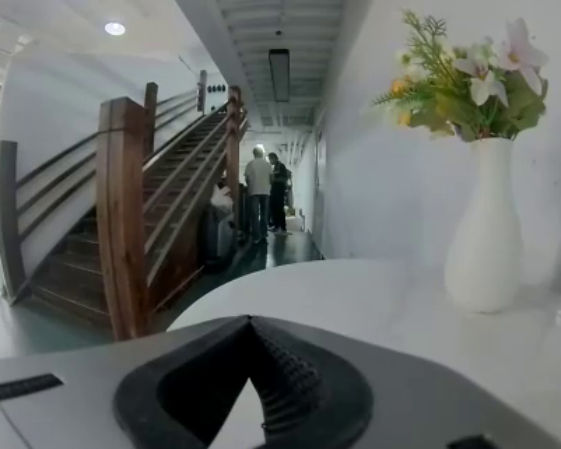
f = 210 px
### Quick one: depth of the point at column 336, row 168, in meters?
2.23 m

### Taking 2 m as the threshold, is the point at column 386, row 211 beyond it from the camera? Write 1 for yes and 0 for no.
0

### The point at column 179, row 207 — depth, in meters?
1.38 m

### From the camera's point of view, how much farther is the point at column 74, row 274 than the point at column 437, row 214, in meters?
0.53 m

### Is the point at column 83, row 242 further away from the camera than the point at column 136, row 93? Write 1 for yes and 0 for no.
0

